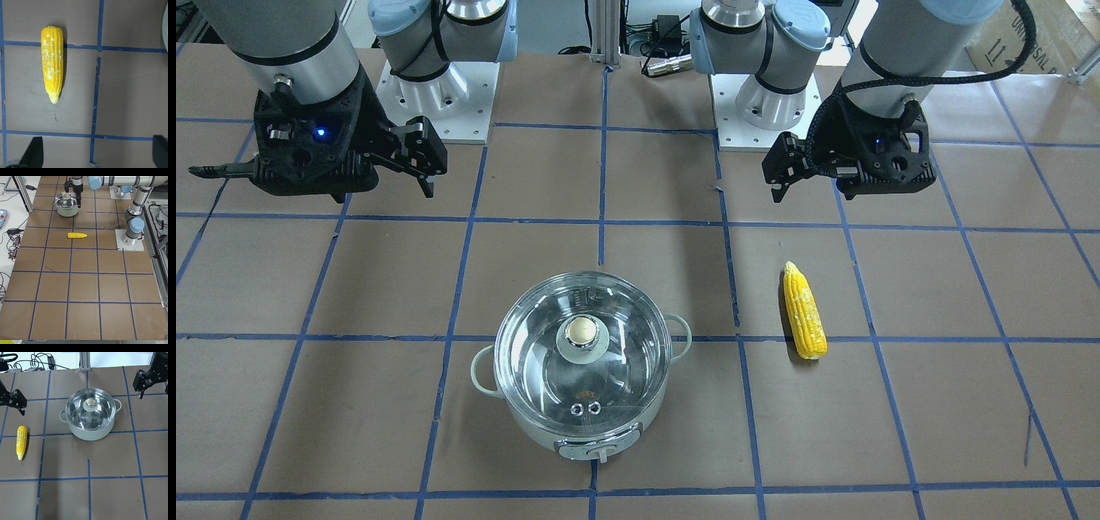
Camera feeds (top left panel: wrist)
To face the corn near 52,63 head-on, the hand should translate 80 millimetres left and 57 millimetres up.
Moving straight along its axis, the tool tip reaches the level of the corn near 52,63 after 247 millimetres.
